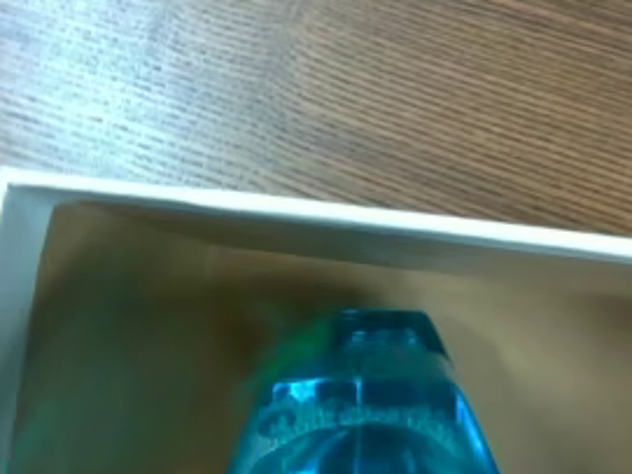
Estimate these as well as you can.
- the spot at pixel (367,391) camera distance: 8.5 cm
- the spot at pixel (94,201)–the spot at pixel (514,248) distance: 6.8 cm
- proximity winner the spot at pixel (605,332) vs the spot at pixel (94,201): The spot at pixel (94,201)
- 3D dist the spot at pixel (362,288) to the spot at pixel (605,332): 6.6 cm
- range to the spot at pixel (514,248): 11.2 cm
